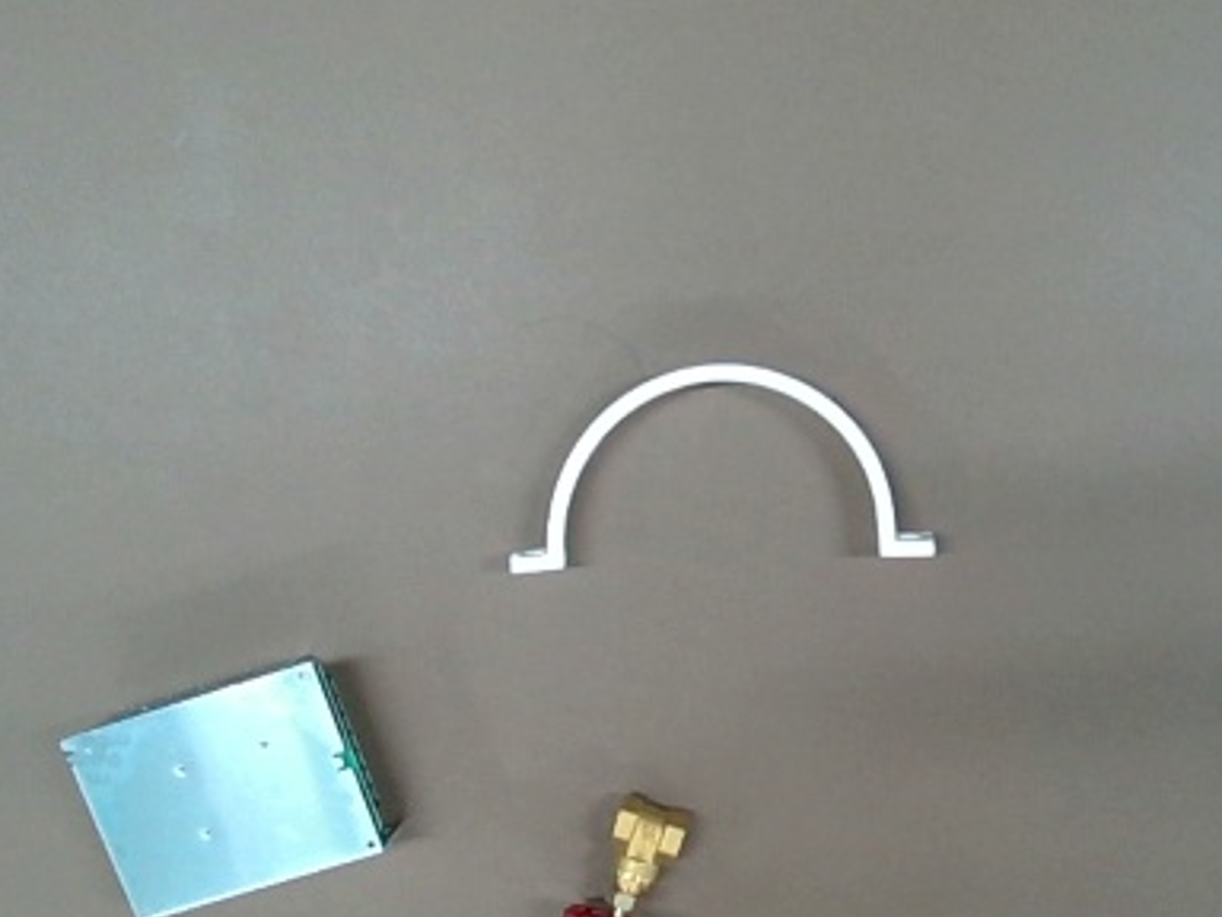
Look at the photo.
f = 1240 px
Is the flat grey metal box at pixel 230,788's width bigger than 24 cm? No
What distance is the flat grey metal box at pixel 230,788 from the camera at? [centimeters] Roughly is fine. Roughly 59 cm
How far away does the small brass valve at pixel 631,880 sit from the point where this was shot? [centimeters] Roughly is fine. Roughly 61 cm
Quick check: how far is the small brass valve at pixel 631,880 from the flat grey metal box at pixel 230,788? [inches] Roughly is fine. Roughly 8 in
